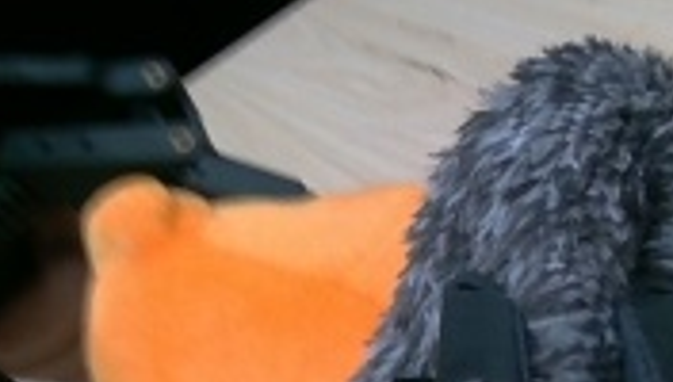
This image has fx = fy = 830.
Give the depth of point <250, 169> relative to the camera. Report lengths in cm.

19.3 cm.

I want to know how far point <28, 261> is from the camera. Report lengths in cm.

22.7 cm.

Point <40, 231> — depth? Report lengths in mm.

229 mm.

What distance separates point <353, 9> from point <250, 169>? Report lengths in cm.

36.2 cm.

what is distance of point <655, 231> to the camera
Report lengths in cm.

9.3 cm.

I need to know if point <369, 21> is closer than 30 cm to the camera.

No.

